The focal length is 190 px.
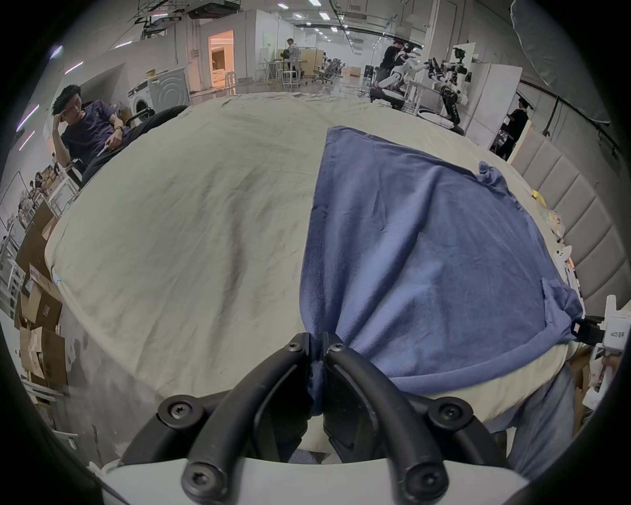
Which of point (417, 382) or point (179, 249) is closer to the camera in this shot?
point (417, 382)

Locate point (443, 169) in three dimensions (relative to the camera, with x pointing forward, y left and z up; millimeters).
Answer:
(332, -288, 190)

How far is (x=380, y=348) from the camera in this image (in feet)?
0.431

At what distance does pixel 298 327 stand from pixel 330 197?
159 mm

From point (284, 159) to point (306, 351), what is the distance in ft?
0.954

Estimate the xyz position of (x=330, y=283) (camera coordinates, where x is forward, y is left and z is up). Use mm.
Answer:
(162, -13, -26)

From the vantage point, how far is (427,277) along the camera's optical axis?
0.564 feet

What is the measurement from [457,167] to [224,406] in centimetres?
56.0

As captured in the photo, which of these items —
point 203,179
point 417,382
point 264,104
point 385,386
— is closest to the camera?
point 385,386

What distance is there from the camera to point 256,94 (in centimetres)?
69.2

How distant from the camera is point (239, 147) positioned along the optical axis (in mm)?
310

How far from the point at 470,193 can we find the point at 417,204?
21.0 cm

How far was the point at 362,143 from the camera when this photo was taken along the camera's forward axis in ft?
1.091

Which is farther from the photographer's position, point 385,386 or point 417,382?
point 417,382

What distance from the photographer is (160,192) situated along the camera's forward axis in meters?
0.231

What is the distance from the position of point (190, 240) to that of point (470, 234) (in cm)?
39.3

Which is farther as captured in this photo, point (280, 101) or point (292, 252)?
point (280, 101)

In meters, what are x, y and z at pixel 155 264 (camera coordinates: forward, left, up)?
(0.164, 0.184, -0.013)

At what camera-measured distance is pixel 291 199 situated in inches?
9.05

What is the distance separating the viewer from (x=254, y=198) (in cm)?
22.7

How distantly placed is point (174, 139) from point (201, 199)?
366mm

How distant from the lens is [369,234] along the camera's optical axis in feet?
0.655

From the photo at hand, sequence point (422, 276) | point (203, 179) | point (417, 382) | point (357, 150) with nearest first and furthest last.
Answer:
1. point (417, 382)
2. point (422, 276)
3. point (203, 179)
4. point (357, 150)
